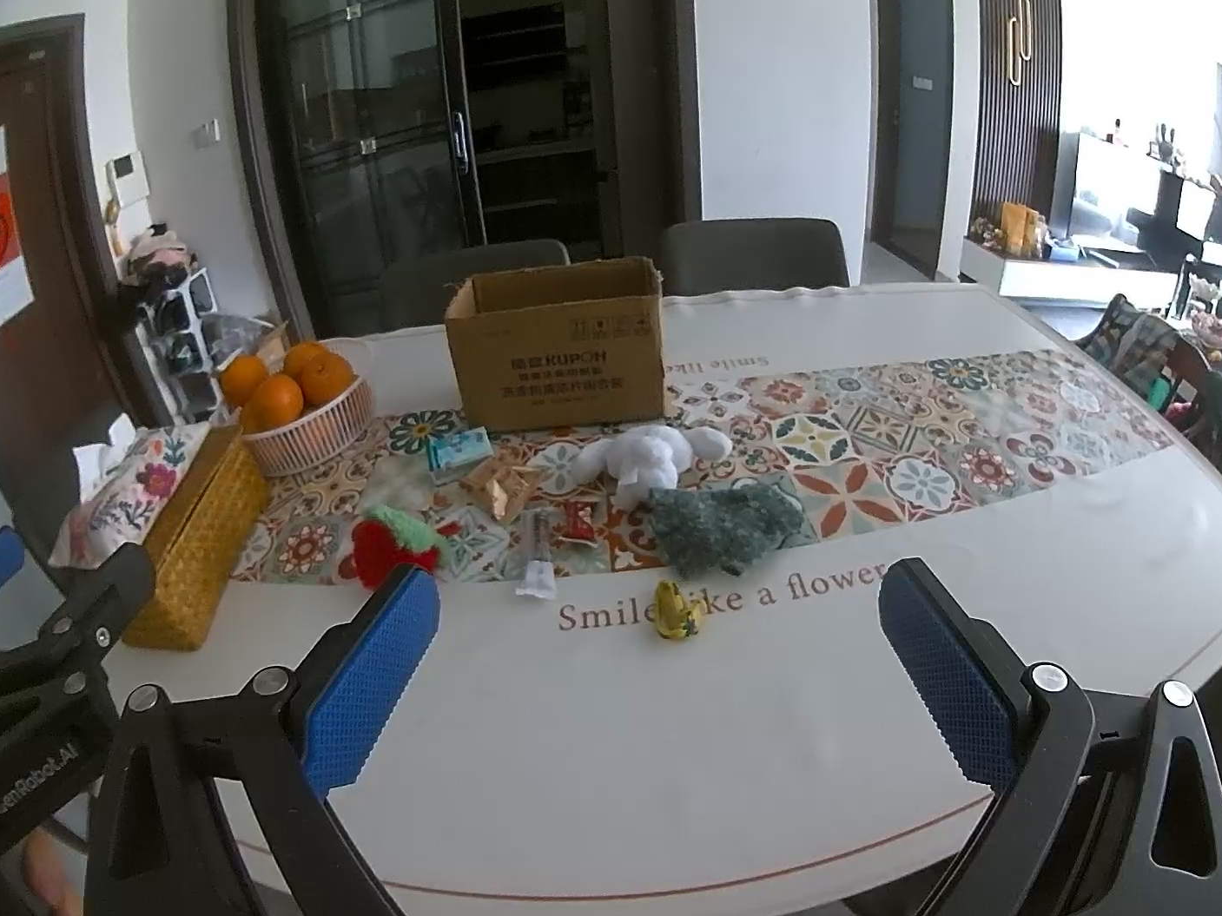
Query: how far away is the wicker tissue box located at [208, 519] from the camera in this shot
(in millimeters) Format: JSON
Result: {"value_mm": 398}
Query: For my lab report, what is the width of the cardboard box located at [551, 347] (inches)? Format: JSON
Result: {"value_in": 9.0}
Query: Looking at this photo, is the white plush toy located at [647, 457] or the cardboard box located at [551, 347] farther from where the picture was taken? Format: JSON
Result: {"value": "cardboard box"}
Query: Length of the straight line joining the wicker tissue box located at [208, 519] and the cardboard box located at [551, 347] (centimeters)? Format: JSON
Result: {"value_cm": 42.4}
